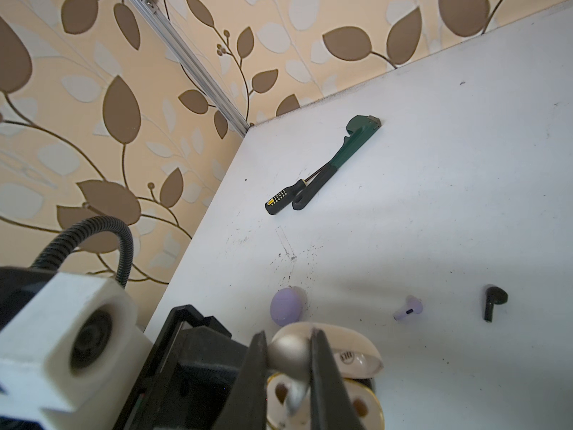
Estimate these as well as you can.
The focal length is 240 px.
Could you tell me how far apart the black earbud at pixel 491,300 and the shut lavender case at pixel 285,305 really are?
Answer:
23.1 centimeters.
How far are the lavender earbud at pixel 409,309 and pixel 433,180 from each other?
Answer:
17.8 centimeters.
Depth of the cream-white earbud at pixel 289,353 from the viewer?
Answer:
8.7 centimeters.
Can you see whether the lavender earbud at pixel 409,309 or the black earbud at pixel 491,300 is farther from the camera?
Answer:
The lavender earbud.
